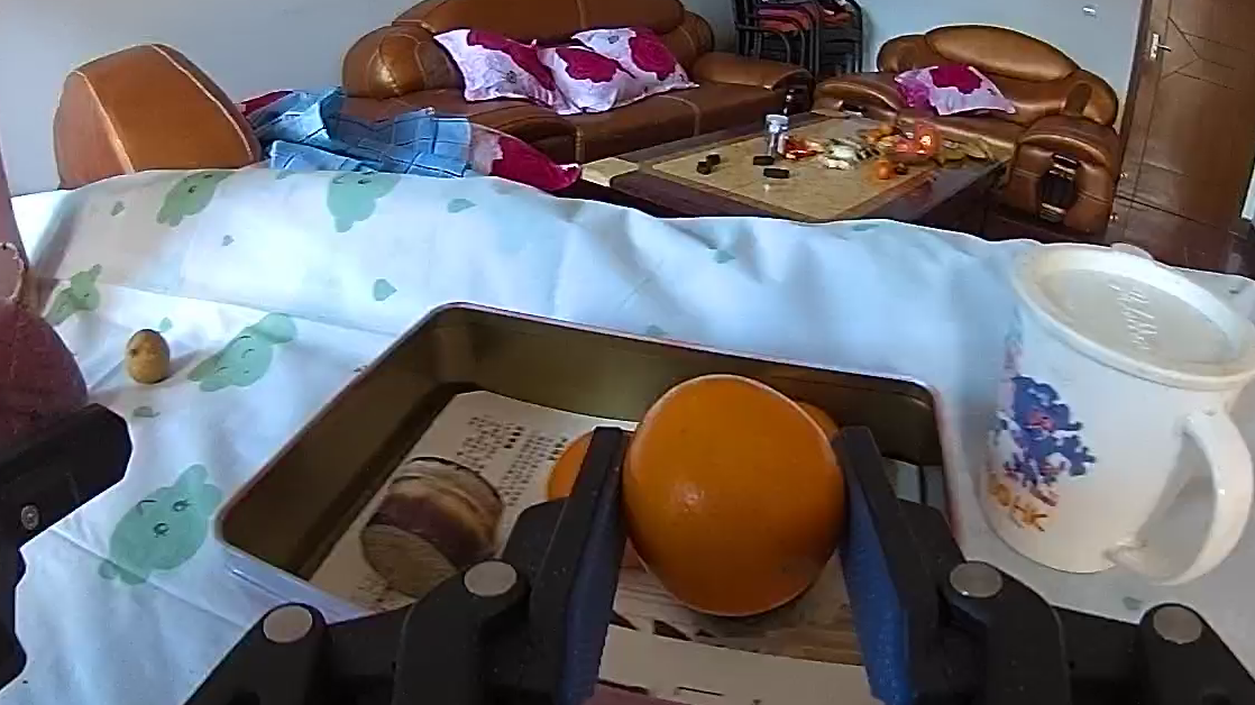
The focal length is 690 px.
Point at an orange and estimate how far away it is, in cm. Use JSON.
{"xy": [734, 496], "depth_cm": 9.6}
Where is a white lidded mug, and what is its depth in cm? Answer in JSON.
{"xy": [1110, 418], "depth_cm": 18.6}
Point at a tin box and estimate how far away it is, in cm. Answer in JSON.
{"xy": [335, 451], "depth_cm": 20.2}
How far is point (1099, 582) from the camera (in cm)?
21.2
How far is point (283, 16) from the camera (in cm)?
210.6
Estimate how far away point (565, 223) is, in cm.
33.5
